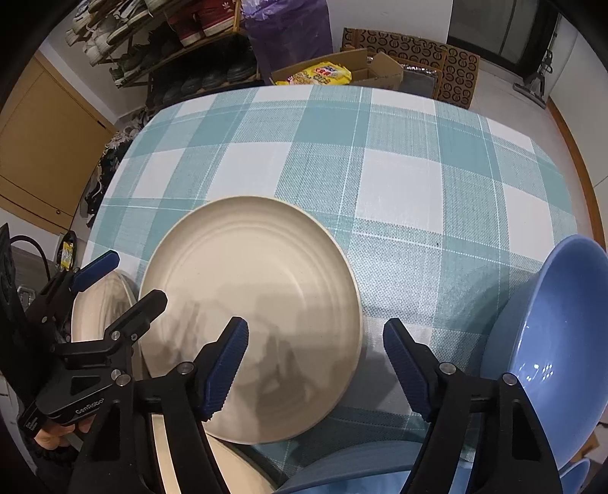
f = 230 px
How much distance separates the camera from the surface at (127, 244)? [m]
Around 0.224m.

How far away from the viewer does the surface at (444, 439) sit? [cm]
Approximately 4.1cm.

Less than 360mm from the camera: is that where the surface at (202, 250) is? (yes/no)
yes

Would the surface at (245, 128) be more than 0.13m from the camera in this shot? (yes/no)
yes

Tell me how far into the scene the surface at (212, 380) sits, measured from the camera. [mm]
Somewhere near 69mm.

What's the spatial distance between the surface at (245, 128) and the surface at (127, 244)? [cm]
roughly 20.6cm

